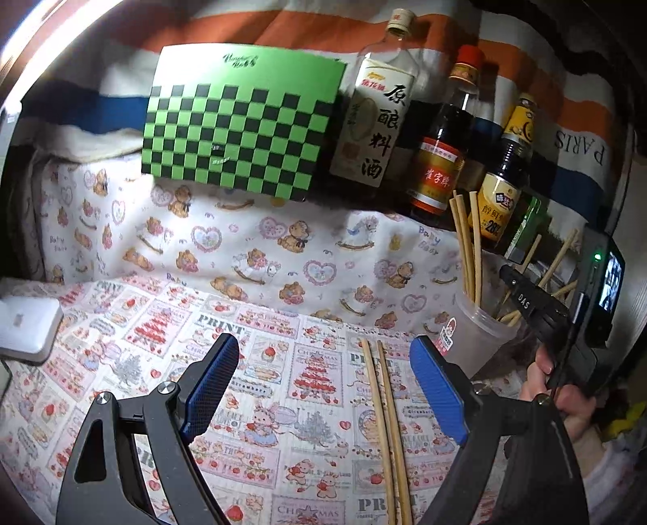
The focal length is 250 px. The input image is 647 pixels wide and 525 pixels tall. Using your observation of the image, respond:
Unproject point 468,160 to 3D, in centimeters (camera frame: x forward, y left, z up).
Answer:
(27.5, -20.1, 15.1)

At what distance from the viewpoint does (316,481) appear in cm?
13.5

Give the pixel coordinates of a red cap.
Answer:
(470,56)

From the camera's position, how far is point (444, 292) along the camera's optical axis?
0.989ft

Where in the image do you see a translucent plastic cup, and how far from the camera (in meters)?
[481, 334], 0.225 meters

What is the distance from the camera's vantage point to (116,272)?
25.0cm

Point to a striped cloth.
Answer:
(566, 121)

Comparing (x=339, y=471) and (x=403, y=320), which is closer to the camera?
(x=339, y=471)

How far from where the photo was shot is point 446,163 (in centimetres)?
24.0

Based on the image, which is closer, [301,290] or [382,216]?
[382,216]

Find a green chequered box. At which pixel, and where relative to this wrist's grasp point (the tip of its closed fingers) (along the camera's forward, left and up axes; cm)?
(238, 124), offset (4.2, 6.9, 15.5)

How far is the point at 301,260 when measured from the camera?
0.271 meters

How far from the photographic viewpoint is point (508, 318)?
24.5 centimetres

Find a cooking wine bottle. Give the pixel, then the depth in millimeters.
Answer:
(375, 109), 212 millimeters

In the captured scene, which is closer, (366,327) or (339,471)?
(339,471)

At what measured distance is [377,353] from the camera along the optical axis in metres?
0.282

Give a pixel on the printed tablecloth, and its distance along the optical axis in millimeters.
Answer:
[283,387], 208 millimeters

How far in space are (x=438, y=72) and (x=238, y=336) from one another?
1.268 feet

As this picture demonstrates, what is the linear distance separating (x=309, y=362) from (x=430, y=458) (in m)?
0.160

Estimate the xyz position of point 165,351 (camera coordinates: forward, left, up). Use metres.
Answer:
(0.195, 0.150, -0.078)

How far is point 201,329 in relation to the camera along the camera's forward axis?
0.235 m

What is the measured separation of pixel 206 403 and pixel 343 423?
6.24 inches

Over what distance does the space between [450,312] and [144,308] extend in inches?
15.57
